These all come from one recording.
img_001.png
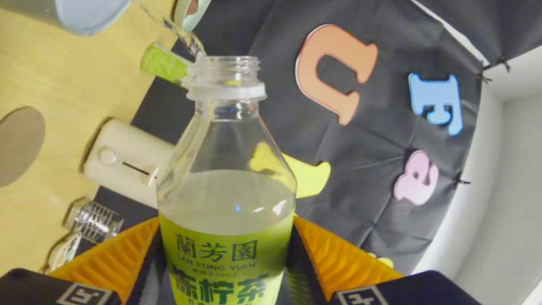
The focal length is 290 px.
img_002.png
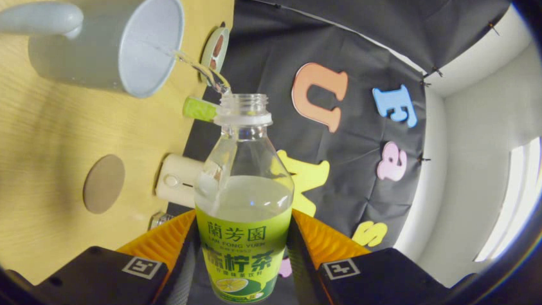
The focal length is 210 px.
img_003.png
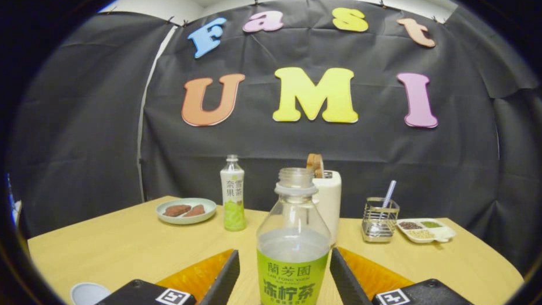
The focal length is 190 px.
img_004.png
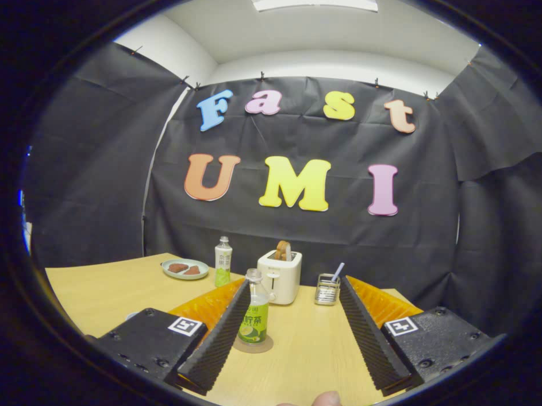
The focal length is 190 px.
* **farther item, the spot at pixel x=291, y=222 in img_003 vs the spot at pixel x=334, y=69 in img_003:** The spot at pixel x=334, y=69 in img_003
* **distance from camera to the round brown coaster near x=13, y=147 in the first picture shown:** 8.2 inches
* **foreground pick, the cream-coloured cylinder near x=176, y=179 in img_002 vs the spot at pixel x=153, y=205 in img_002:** The cream-coloured cylinder near x=176, y=179 in img_002
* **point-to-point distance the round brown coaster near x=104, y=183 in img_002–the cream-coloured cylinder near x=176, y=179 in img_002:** 7.6 inches
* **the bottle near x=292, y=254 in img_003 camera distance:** 4.2 inches
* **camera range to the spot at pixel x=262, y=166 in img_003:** 25.4 inches
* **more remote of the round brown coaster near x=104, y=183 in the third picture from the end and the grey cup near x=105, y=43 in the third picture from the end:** The round brown coaster
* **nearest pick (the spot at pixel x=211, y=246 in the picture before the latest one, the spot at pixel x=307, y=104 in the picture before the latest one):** The spot at pixel x=211, y=246 in the picture before the latest one
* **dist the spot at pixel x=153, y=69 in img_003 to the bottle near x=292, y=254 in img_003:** 51.0 inches
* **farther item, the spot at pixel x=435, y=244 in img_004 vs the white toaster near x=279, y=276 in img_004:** The spot at pixel x=435, y=244 in img_004
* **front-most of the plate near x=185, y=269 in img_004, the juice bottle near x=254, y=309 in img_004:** The juice bottle
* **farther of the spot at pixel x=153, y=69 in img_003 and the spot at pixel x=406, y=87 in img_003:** The spot at pixel x=153, y=69 in img_003
